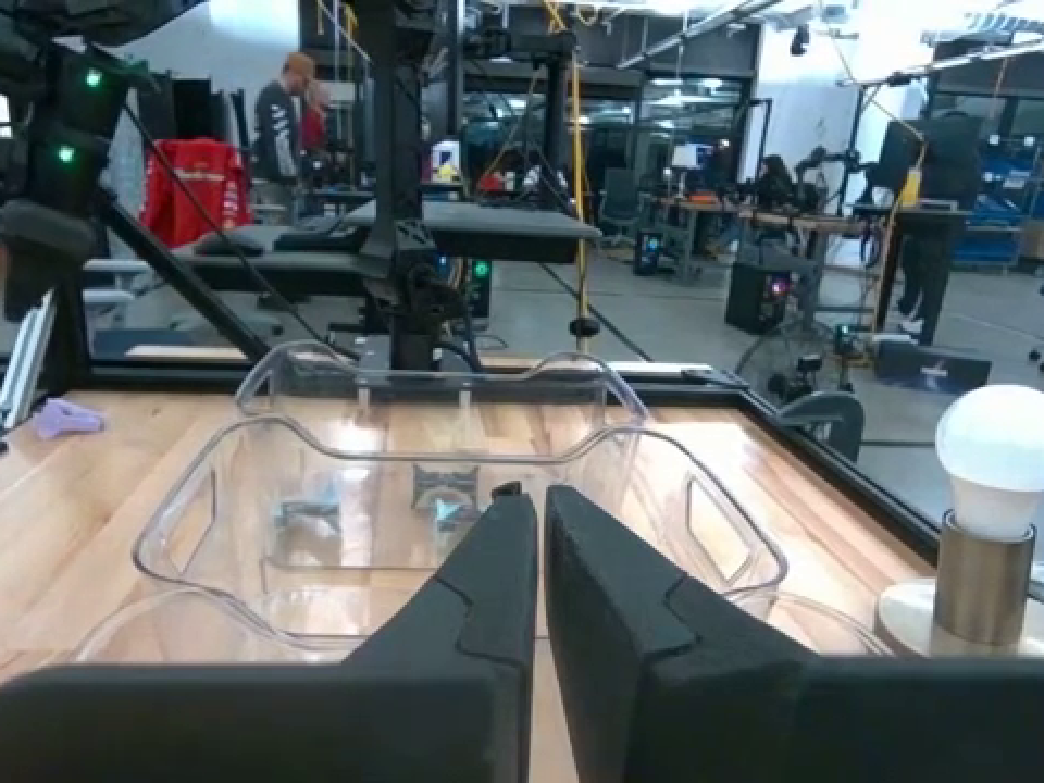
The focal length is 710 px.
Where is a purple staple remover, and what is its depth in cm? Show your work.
Location: (61, 416)
Edges: (34, 421), (97, 412)
Apparent size = sqrt((97 - 34)**2 + (421 - 412)**2) = 64 px
True size ~ 5.5 cm
Depth = focal length * true size / apparent size = 710 * 5.5 / 64 = 61.0 cm
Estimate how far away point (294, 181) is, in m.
3.367
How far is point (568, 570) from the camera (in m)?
0.085
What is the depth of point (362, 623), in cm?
39.8
